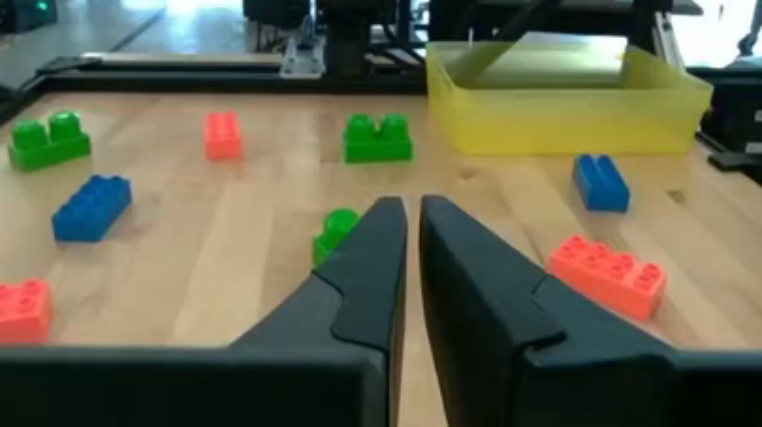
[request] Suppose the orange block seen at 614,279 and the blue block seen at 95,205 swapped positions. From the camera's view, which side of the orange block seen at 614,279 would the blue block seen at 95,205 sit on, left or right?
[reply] Right
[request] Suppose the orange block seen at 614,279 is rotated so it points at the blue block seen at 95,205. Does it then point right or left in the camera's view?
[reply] Left
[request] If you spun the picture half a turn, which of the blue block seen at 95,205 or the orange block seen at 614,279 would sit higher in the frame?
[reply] The orange block
